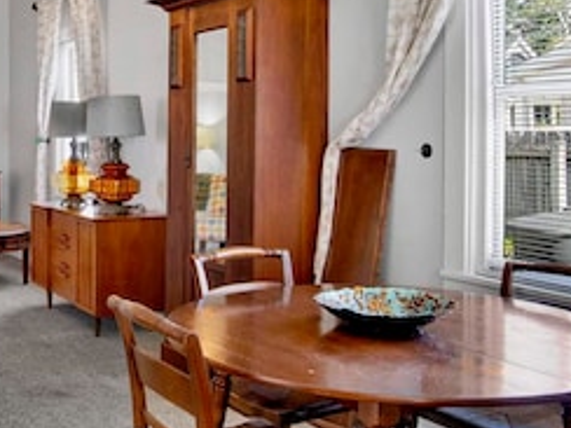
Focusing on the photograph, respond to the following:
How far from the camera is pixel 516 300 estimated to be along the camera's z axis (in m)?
2.84

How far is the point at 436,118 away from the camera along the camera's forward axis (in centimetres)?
330

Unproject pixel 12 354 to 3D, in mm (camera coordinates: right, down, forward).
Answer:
(-1524, 795, 4539)

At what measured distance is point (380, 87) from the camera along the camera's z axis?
3447 mm

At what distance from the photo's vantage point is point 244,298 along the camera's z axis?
8.76 feet

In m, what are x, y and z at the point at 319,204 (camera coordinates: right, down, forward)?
(0.13, -0.05, 3.71)

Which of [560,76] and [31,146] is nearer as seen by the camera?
[560,76]

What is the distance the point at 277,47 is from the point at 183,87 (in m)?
0.66

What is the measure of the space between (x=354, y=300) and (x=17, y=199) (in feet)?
20.0

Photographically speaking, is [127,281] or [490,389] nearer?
[490,389]

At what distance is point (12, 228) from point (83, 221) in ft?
5.60

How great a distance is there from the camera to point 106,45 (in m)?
5.81

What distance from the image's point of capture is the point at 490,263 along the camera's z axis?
3.24 metres

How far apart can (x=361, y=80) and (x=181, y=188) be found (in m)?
1.08

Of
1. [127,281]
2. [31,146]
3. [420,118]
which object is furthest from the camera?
[31,146]

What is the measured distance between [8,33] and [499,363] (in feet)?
23.1

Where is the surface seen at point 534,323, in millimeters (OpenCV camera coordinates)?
(653, 287, 2481)

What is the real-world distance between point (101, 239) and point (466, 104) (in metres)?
2.48

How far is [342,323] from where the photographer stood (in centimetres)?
238

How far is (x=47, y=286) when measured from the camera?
5707 mm

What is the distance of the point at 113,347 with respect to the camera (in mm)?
4795

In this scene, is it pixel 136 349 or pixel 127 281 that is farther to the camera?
pixel 127 281

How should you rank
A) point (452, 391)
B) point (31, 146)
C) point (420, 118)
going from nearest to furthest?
1. point (452, 391)
2. point (420, 118)
3. point (31, 146)
